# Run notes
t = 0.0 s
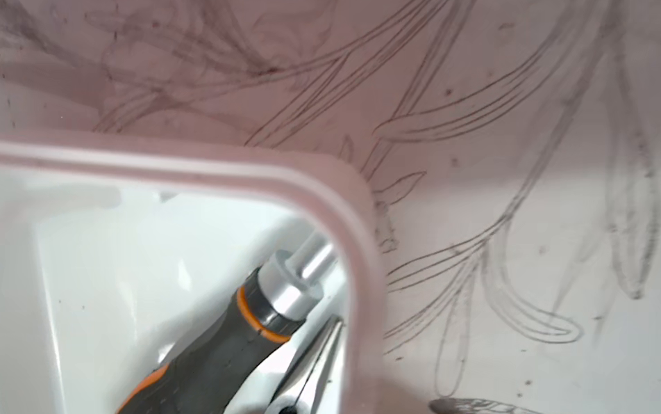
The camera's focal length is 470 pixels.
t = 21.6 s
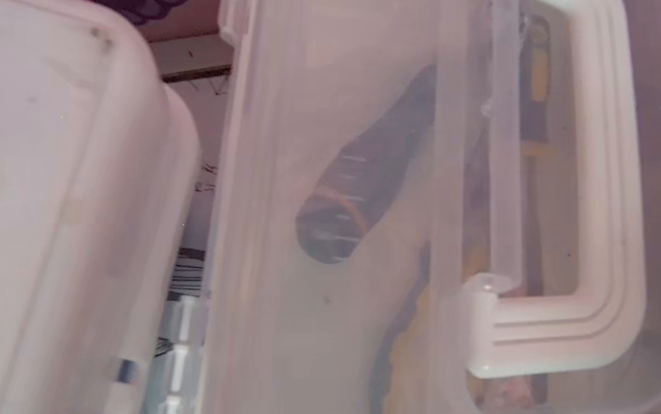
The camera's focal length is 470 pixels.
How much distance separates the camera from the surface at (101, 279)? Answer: 11 cm
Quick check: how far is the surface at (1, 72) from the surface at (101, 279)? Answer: 5 cm
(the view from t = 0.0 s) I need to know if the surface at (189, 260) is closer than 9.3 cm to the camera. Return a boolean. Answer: False
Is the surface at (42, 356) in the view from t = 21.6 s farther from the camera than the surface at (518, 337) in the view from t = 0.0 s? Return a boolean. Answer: False
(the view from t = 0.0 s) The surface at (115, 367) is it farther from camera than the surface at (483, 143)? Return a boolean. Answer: True
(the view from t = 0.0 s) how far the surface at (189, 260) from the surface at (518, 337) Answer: 12 cm
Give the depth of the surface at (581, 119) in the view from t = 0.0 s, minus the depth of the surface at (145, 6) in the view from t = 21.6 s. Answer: -10 cm
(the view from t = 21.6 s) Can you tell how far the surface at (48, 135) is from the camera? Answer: 11 cm
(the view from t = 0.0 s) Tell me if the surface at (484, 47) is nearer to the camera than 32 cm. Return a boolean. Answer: True
